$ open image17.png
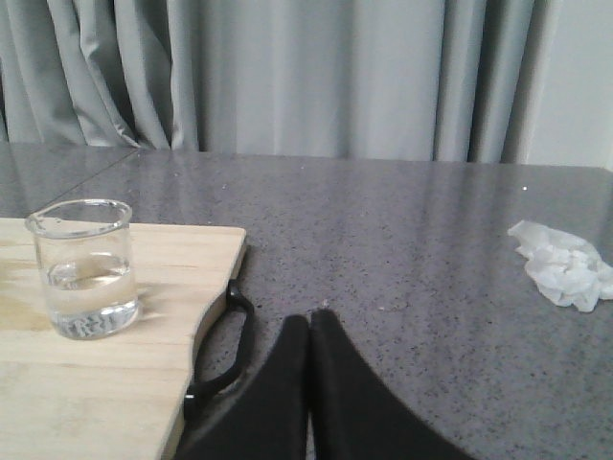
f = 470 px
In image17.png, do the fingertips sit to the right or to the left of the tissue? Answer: left
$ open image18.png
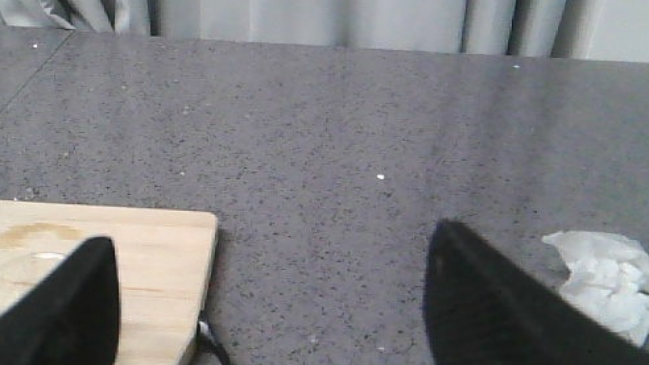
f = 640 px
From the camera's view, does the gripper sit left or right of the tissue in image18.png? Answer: left
